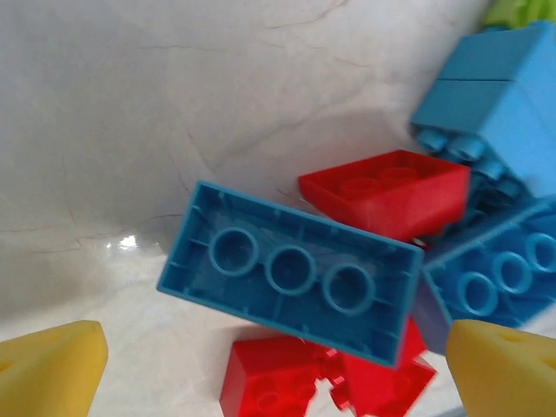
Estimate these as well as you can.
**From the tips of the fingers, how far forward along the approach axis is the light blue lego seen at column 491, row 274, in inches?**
0.9 inches

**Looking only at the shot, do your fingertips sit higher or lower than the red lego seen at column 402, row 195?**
Lower

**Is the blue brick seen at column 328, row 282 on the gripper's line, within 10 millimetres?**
No

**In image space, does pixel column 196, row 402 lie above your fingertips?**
No

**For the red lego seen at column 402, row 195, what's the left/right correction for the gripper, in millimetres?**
Right: 38 millimetres

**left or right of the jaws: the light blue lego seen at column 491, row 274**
Right

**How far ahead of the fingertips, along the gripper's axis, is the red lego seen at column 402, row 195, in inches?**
1.0 inches

